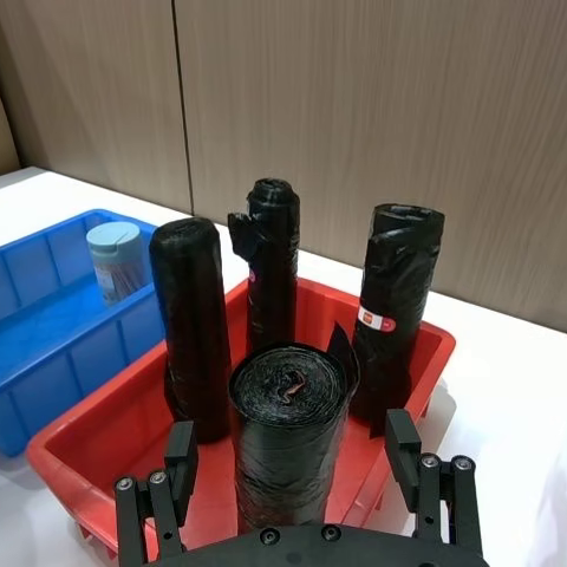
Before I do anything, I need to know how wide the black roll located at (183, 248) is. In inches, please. 1.5
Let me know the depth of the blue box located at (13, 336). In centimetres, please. 43.2
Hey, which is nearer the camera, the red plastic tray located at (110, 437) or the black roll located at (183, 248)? black roll
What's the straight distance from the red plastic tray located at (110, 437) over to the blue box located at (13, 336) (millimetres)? 202
